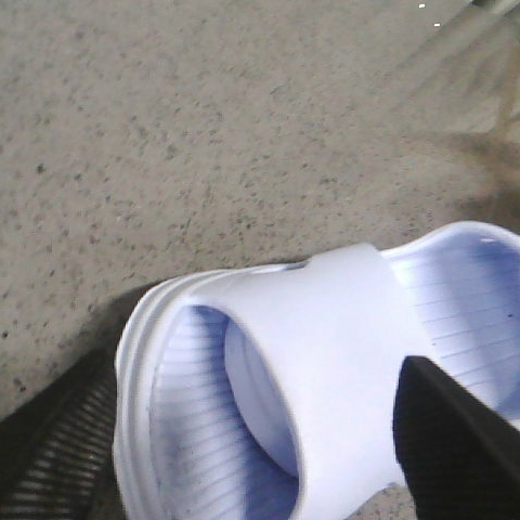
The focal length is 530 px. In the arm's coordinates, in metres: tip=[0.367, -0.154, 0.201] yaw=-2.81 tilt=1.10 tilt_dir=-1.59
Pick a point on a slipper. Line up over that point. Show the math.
Slipper: pixel (257, 373)
Going straight down, the gripper lands at: (158, 441)
Error right in the image ≈ 0.031 m
Error up in the image ≈ 0.026 m
Image right, in the arm's axes = (cos(yaw), sin(yaw)) = (cos(-2.81), sin(-2.81)) = (-0.946, -0.326)
Image up, in the arm's axes = (-sin(yaw), cos(yaw)) = (0.326, -0.946)
Move = error right · image right + error up · image up = 0.031 · (-0.946, -0.326) + 0.026 · (0.326, -0.946) = (-0.021, -0.035) m
Target = tip + move = (0.367, -0.154) + (-0.021, -0.035) = (0.346, -0.189) m
Distance to move = √((-0.021)² + (-0.035)²) = 0.041 m
Already lined up (within 0.02 m)? 0.041 ≥ 0.02, so no
